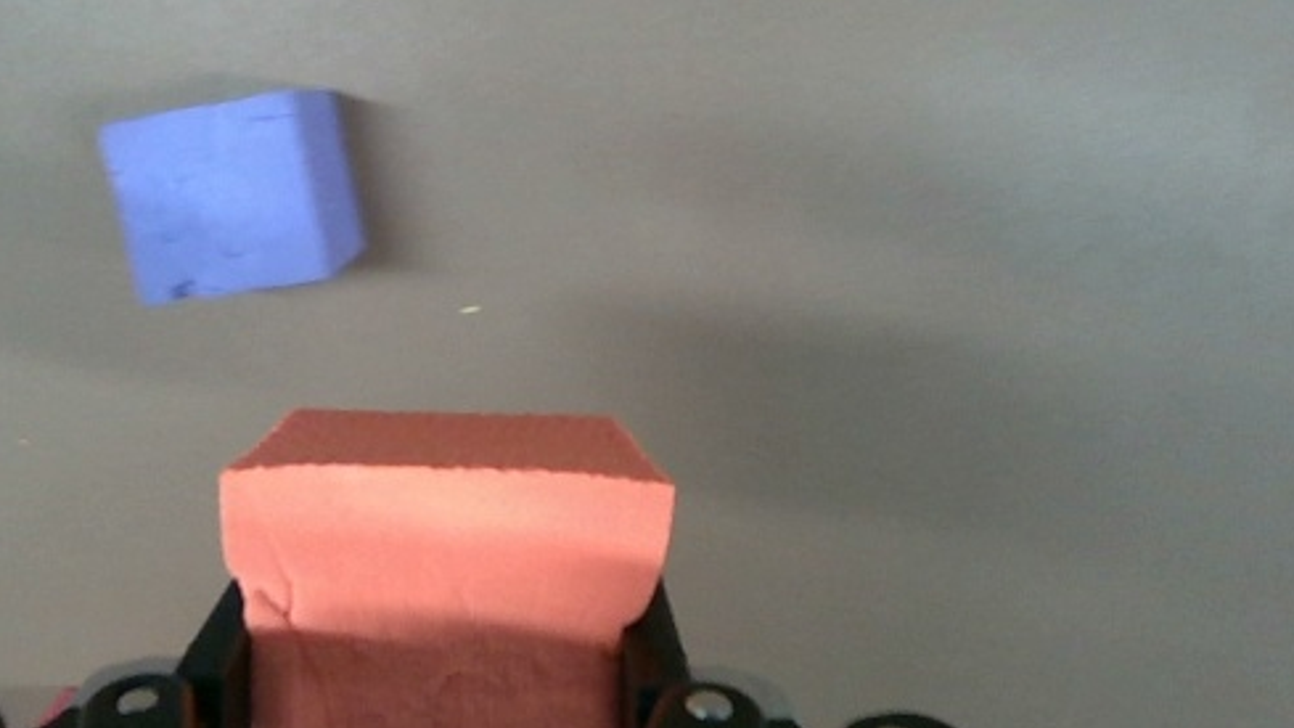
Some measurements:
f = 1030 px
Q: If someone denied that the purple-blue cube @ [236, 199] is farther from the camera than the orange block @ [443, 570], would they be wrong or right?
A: wrong
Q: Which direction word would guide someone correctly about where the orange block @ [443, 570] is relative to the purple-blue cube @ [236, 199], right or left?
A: right
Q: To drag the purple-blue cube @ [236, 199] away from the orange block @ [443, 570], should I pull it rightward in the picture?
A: no
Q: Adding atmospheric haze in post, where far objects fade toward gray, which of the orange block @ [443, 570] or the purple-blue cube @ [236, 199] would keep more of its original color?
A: the orange block
